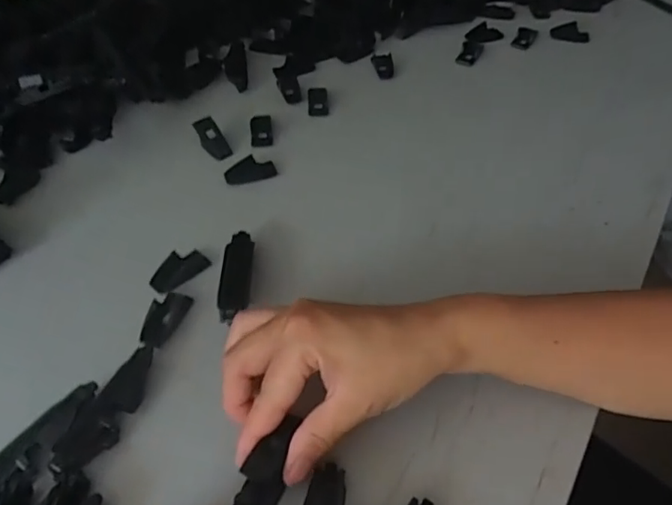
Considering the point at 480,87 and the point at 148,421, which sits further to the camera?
the point at 480,87

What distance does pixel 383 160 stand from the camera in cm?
47.1

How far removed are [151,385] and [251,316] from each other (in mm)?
76

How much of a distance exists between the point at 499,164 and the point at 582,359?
22.0 cm

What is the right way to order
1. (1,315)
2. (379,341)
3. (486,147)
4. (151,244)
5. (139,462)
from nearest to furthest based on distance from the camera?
(379,341) → (139,462) → (1,315) → (151,244) → (486,147)

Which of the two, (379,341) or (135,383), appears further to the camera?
(135,383)

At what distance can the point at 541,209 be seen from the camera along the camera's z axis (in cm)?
44.7

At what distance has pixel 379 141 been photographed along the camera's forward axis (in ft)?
1.594

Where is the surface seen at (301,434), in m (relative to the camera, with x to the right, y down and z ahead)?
(-0.017, 0.092, 0.295)

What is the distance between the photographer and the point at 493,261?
42.3cm

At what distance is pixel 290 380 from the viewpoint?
0.291 meters

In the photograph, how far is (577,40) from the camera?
0.602 meters

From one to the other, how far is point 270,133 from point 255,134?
13mm

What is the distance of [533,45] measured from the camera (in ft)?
1.956

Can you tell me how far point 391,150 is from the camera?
0.479m

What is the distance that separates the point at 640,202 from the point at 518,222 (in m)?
0.098

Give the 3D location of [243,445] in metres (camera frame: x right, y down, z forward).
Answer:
(-0.047, 0.099, 0.300)

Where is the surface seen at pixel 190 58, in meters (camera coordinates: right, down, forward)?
(-0.150, -0.201, 0.588)

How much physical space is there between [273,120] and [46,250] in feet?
0.705

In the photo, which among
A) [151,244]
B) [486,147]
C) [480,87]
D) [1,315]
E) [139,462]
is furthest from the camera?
[480,87]

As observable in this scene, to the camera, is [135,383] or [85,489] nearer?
[85,489]

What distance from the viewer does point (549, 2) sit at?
65.6 centimetres

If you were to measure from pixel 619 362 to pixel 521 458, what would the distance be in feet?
0.242
